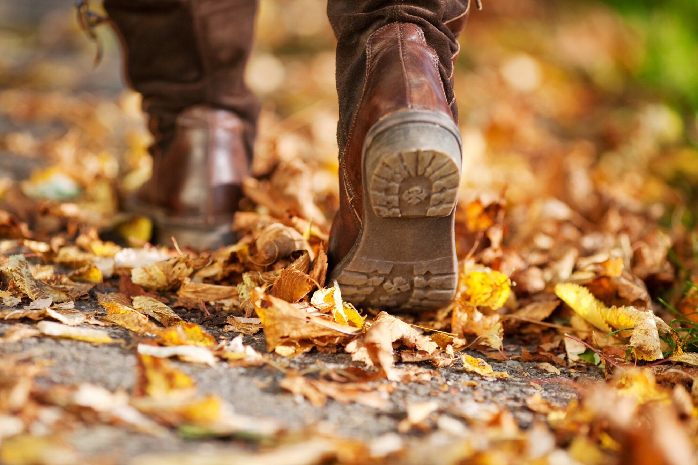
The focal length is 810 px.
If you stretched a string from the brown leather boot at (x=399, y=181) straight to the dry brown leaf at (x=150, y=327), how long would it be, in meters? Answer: Somewhere around 0.214 m.
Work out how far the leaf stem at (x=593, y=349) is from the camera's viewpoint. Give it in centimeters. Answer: Somewhere near 63.8 cm.
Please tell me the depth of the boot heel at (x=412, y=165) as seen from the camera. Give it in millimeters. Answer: That's 563 mm.
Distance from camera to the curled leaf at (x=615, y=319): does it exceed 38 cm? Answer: Yes.
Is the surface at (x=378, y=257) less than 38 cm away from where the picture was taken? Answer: No.
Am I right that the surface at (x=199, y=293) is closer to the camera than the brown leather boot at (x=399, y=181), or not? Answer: No.
